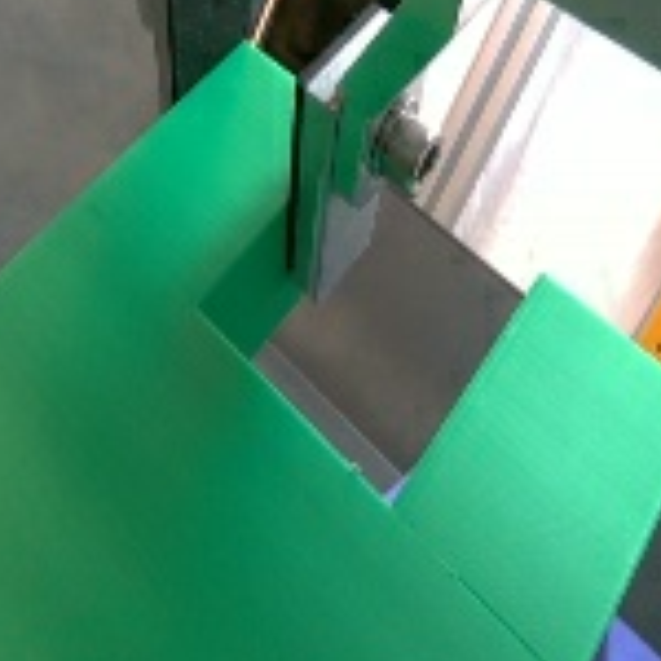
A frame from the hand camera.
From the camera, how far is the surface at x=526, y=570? 99 millimeters
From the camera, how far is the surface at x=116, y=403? 103 millimeters
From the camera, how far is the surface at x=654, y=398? 116 millimeters
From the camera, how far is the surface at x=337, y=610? 94 millimeters
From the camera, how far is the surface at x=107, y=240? 117 millimeters
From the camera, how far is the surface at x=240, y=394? 107 millimeters
